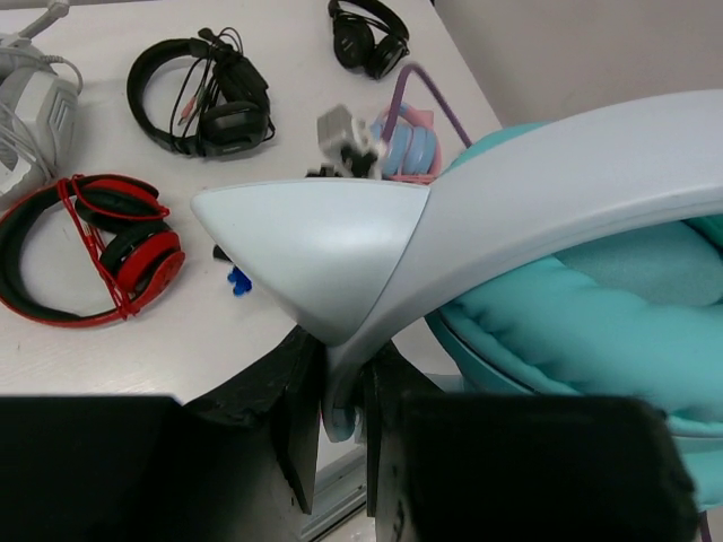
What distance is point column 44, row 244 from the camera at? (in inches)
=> About 19.6 in from the camera.
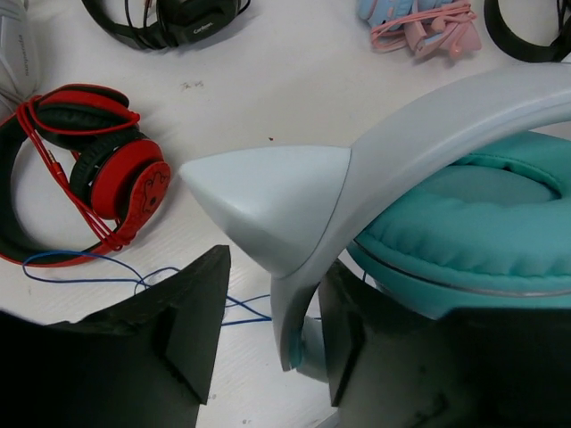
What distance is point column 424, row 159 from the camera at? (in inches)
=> About 3.5 in from the camera.
